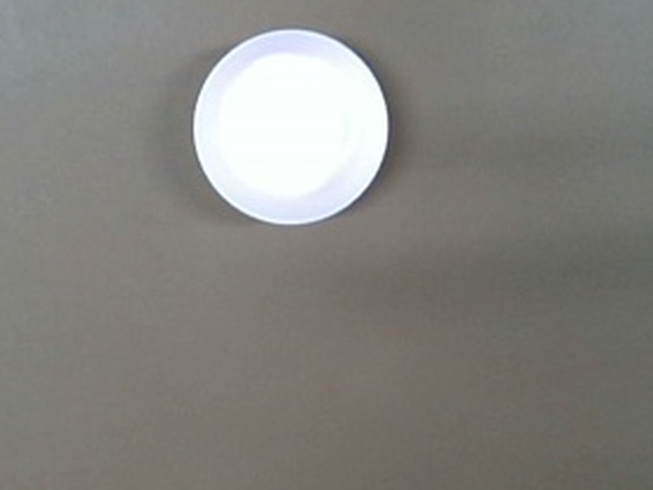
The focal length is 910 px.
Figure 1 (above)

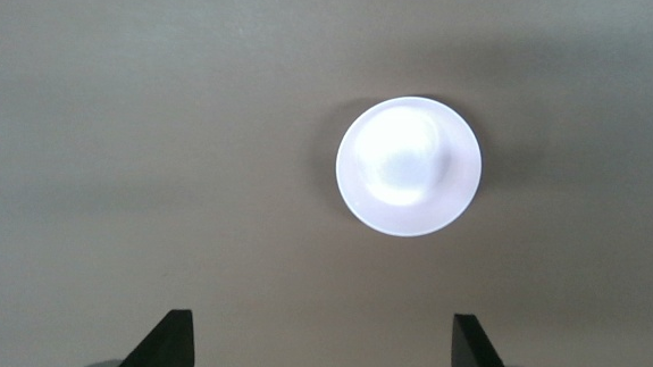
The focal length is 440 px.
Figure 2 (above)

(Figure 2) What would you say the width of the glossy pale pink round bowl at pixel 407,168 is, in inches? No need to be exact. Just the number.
5
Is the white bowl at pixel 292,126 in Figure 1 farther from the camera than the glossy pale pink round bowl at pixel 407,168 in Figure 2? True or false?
true
